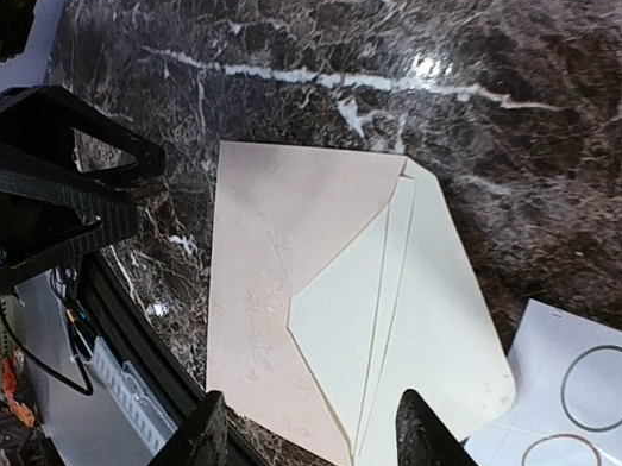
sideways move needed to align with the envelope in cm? 1.7 right
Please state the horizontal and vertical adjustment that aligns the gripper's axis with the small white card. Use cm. 10.5 right, 2.3 down
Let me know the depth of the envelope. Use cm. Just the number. 17.7
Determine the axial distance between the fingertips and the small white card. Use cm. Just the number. 1.4
